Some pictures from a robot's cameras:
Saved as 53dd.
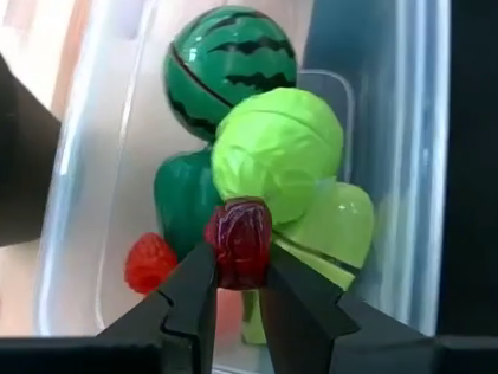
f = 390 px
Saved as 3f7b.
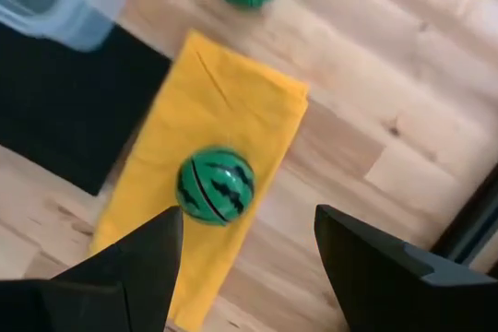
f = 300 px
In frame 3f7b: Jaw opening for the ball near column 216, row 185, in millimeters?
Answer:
57mm
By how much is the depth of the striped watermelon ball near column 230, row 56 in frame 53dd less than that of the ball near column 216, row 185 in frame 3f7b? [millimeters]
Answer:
58mm
